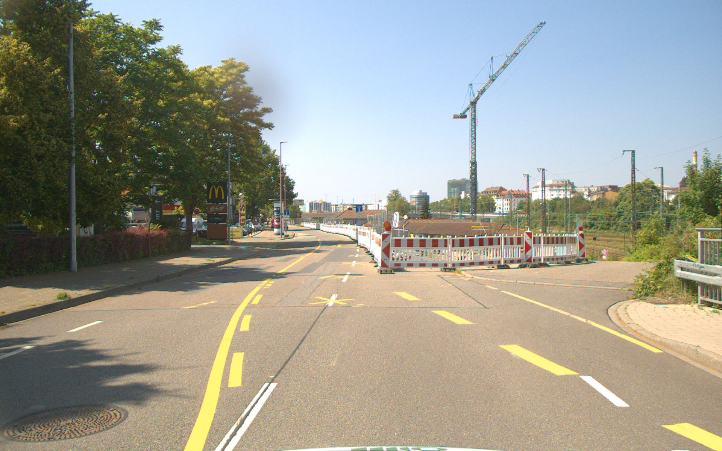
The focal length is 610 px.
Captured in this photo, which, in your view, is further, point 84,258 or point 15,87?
point 84,258

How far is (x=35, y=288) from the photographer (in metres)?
14.1

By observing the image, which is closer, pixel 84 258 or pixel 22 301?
pixel 22 301

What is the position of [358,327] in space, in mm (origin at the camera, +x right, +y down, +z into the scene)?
(-125, 1440, 8681)

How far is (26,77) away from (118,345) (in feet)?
34.4

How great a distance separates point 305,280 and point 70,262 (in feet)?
23.9

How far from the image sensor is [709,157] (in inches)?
1199

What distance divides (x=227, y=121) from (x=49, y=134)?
2674 cm

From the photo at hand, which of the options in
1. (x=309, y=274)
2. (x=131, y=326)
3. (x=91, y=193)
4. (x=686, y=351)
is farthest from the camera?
(x=91, y=193)

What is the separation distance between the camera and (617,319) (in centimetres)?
926

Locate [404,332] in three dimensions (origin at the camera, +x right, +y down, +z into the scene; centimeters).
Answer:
(52, 145, 832)

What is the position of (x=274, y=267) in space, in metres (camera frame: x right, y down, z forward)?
(-3.38, 1.57, 22.20)

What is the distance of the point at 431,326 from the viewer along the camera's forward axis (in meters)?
8.82

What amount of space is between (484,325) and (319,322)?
2466mm

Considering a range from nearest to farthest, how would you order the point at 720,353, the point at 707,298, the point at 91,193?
the point at 720,353
the point at 707,298
the point at 91,193

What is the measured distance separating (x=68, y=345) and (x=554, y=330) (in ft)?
21.4

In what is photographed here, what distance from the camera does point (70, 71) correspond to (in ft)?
58.5

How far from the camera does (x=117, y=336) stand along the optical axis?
8.42 metres

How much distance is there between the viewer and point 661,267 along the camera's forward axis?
1212 cm

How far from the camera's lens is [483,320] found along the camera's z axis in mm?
9325

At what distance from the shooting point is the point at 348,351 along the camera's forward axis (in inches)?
282

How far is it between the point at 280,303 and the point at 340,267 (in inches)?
380
